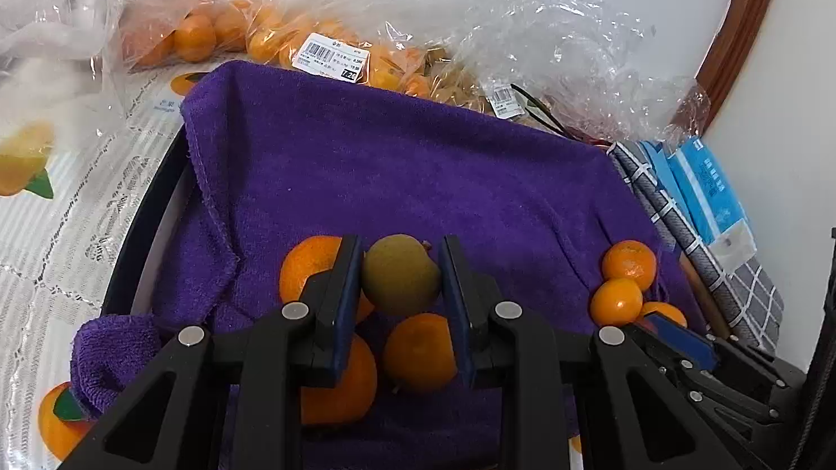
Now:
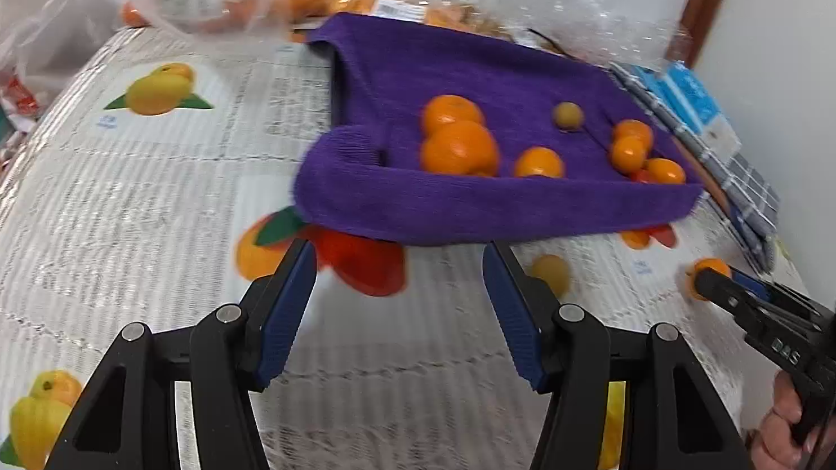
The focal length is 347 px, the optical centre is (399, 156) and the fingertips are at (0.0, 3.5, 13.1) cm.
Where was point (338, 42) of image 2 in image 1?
[190, 122]
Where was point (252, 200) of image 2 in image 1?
[55, 354]
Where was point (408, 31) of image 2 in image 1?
[324, 92]
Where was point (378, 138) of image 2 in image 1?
[208, 299]
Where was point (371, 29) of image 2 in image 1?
[269, 88]
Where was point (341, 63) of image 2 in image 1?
[187, 156]
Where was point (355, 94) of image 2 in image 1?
[201, 209]
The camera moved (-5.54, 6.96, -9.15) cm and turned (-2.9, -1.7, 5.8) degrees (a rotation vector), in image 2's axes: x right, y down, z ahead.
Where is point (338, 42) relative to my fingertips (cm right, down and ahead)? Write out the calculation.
Match in image 1: (190, 122)
Lens distortion: too large to triangulate
Depth by eye ~ 24.5 cm
Right of the camera ~ -4.5 cm
Down from the camera ~ -8.5 cm
From the fingertips = (right, down, depth) - fingertips = (-4.5, -8.5, 24.5) - (0.0, 3.5, 13.1) = (-4.5, -12.0, 11.4) cm
If I closed now, would that point be between the fingertips? no
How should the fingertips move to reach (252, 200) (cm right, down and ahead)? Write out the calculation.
Match in image 1: (55, 354)
Lens distortion: too large to triangulate
Depth by eye ~ 16.8 cm
Right of the camera ~ -7.7 cm
Down from the camera ~ 2.3 cm
From the fingertips = (right, down, depth) - fingertips = (-7.7, 2.3, 16.8) - (0.0, 3.5, 13.1) = (-7.7, -1.2, 3.7) cm
If I closed now, would that point be between the fingertips? no
